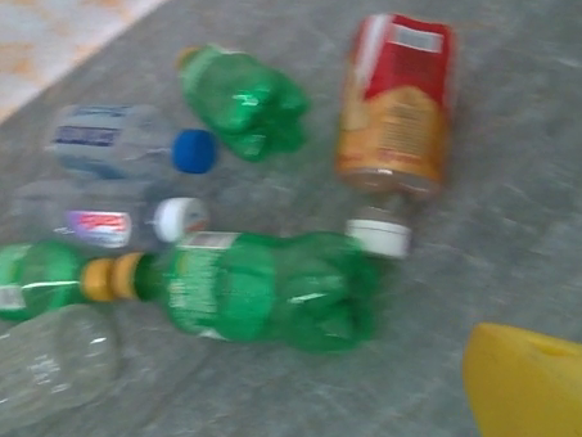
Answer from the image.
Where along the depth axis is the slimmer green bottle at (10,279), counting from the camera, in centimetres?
about 35.8 cm

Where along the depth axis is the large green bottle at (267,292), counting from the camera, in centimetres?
about 24.8 cm

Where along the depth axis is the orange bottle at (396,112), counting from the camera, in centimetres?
about 26.1 cm

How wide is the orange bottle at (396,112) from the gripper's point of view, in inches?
about 2.2 in

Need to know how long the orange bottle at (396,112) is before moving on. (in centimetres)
about 12.8 cm

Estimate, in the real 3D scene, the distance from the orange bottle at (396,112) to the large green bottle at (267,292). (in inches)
about 4.5 in

